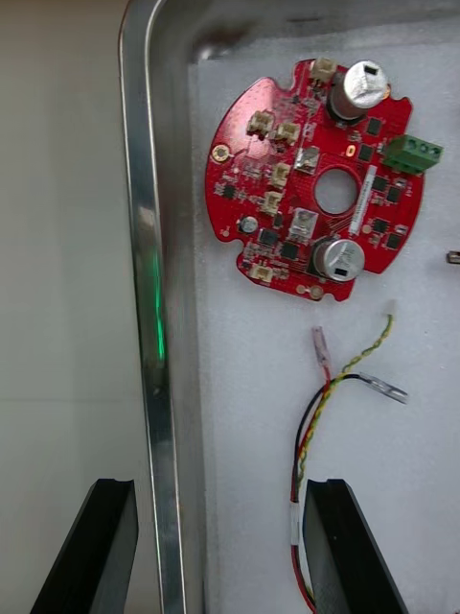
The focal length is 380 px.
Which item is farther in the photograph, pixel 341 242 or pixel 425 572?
pixel 425 572

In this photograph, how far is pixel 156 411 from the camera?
15.4 centimetres

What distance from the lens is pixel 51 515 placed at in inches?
7.81

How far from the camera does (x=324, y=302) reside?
16.8 cm

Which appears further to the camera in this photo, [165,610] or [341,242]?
[165,610]

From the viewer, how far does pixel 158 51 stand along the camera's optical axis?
138 millimetres

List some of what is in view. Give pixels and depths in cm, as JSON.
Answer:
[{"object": "round red circuit board", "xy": [311, 182], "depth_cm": 15.3}]

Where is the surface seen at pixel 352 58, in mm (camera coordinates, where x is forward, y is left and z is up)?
(151, -53, 101)

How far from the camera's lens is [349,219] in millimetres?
157

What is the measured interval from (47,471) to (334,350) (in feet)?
0.516

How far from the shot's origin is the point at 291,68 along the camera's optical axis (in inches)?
6.01

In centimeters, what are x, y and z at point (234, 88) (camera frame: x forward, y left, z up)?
(15.4, -0.5, 9.0)

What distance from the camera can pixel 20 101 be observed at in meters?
0.166

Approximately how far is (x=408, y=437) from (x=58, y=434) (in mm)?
171

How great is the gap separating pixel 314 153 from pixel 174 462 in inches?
5.47

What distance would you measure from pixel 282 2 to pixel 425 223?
0.105 metres

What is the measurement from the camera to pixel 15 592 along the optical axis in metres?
0.208
